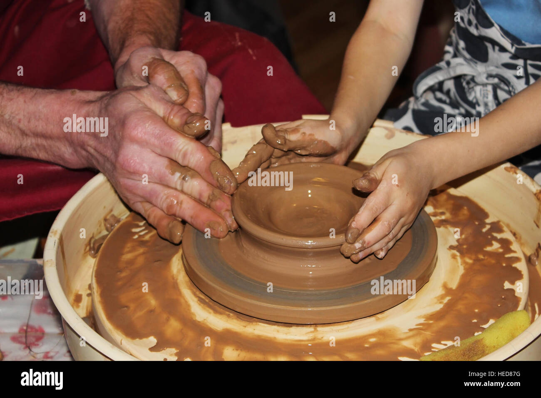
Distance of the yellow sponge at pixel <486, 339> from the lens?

The camera is 34.3 inches from the yellow sponge at pixel <486, 339>.

